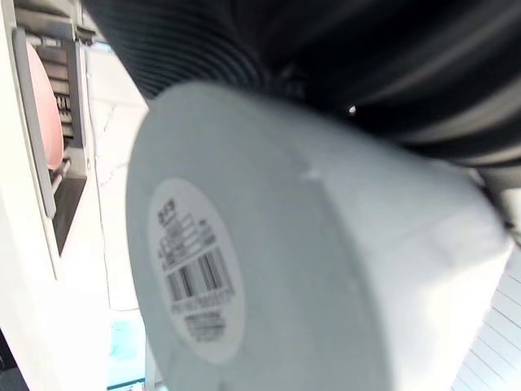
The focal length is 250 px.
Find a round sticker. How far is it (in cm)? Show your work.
Pixel: (192, 252)
Edges: (170, 179), (224, 361)
Size in the image = √((224 − 170)² + (361 − 179)²) = 190 px
Physical size ≈ 5.4 cm
Distance from the camera = focal length × physical size ÷ size in the image = 250 × 5.4 ÷ 190 = 7.1 cm
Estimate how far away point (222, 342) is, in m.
0.069
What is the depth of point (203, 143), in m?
0.061
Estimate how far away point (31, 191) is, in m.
0.240
